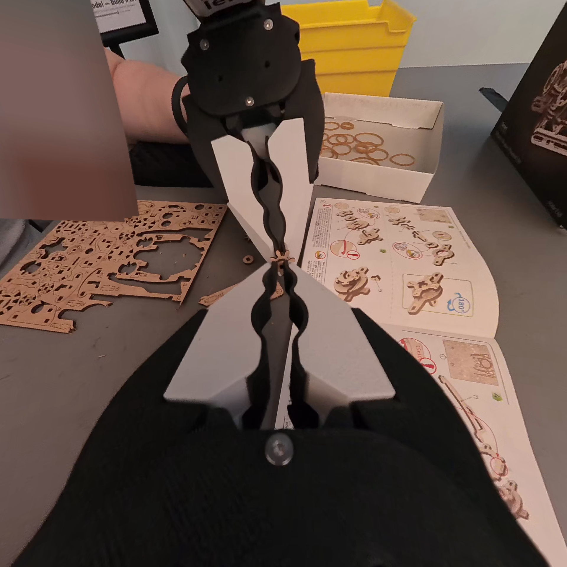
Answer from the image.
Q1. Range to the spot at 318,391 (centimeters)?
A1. 6.8

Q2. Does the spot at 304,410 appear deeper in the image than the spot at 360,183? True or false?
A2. False.

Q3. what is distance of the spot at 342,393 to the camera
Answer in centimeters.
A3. 6.5

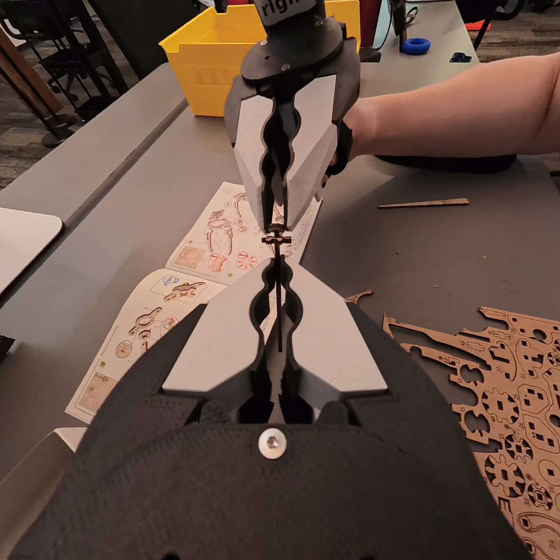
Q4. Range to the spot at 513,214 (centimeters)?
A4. 26.8

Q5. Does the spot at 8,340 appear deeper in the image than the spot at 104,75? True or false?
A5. False.

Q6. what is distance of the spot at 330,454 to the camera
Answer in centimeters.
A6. 4.8

